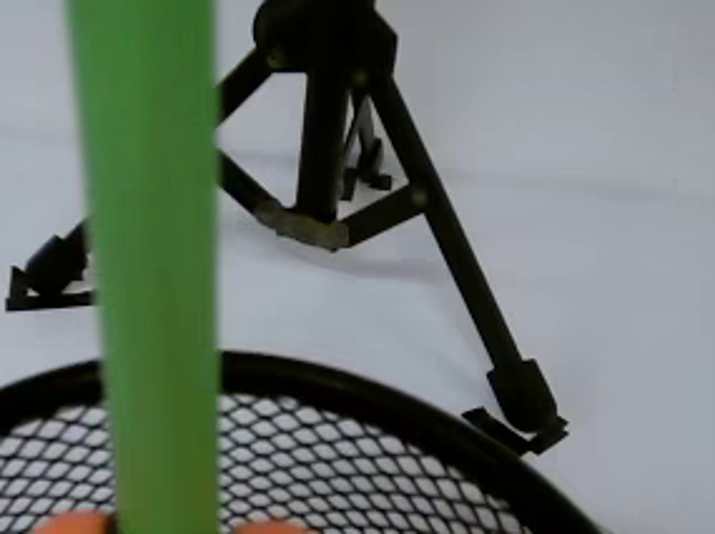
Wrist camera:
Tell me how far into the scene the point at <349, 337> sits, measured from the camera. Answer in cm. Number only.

29.6

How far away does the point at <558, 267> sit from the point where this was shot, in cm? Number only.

34.3

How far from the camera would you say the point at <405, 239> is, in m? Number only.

0.346

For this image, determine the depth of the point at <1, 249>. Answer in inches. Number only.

12.4

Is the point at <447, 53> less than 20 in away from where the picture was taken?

Yes.

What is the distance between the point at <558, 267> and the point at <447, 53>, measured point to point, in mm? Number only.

98

